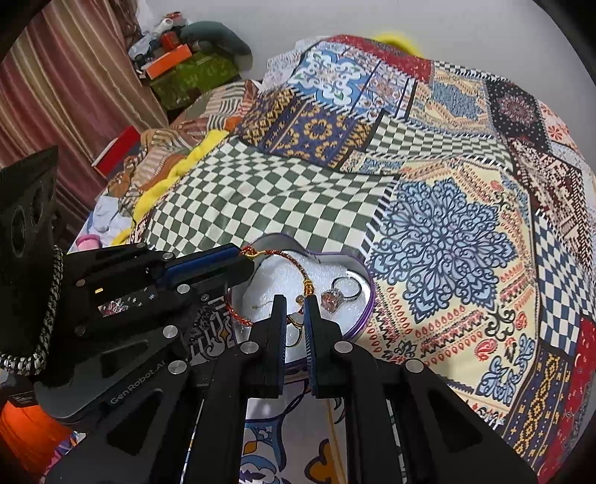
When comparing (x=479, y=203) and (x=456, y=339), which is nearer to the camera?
(x=456, y=339)

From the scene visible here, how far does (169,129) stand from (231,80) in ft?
2.82

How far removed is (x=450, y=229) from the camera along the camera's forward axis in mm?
159

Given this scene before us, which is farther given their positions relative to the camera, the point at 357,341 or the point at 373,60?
the point at 373,60

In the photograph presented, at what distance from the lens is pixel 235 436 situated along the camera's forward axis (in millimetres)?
43

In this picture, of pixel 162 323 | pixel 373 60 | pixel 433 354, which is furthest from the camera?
pixel 373 60

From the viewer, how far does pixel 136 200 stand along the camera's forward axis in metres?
0.56

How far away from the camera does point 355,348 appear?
7.6cm

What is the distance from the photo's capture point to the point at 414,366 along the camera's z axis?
0.06 meters

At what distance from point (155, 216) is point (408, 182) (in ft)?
0.98

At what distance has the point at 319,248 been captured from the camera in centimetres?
18.8

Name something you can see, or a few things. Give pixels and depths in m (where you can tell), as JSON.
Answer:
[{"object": "red-and-gold cord bracelet", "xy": [278, 254]}, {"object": "pink stone", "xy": [330, 301], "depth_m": 0.143}, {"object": "heart-shaped tin", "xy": [367, 298], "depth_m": 0.130}, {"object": "small gold earring", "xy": [294, 328], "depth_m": 0.143}]

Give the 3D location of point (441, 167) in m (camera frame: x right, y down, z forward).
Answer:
(0.157, -0.082, 0.191)

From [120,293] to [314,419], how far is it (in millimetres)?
140

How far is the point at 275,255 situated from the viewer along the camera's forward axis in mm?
178

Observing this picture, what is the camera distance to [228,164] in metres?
0.27

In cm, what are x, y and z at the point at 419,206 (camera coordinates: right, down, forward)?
(11.2, -3.4, 17.5)

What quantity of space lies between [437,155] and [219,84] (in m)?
1.49
